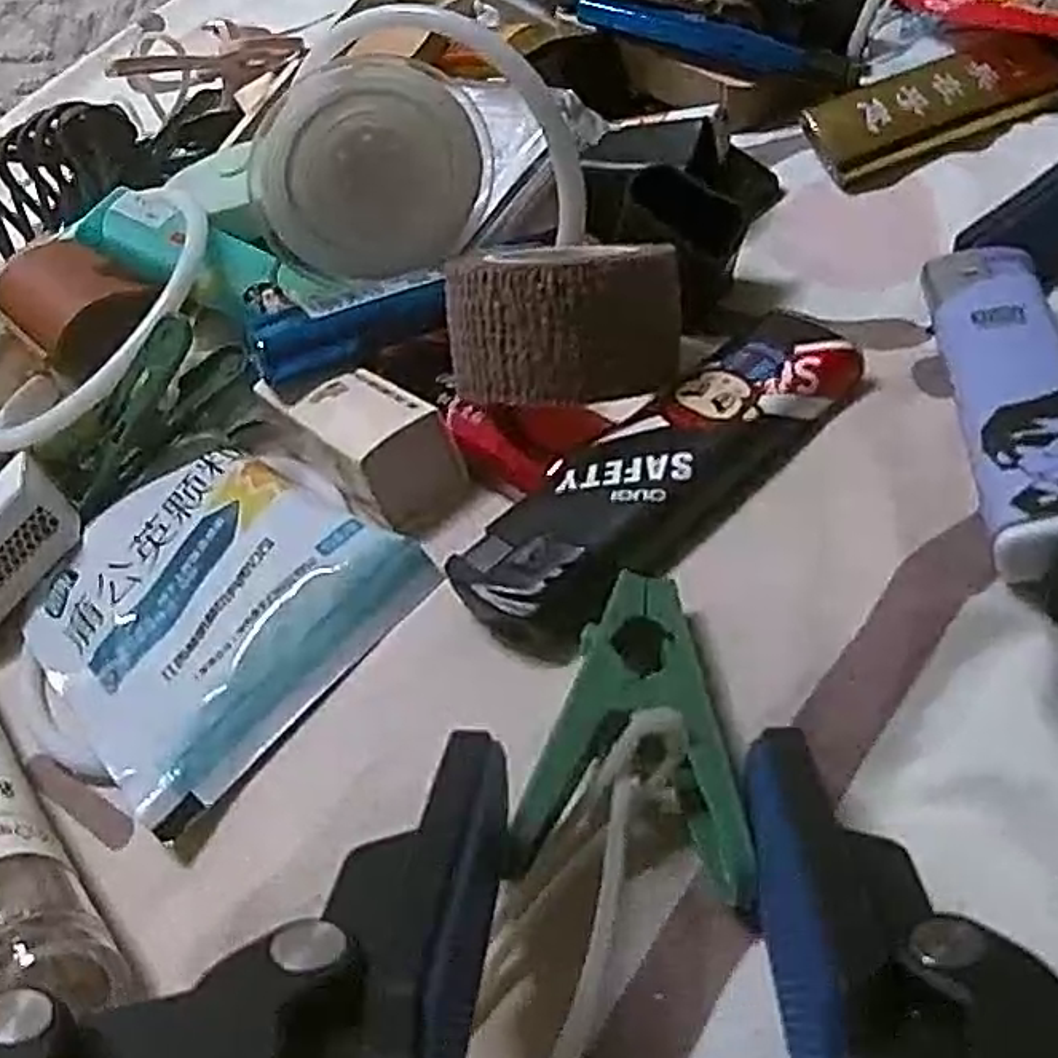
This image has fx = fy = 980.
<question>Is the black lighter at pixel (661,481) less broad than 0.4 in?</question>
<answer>no</answer>
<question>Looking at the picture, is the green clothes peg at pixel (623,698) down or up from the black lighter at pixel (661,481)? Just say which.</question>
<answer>down</answer>
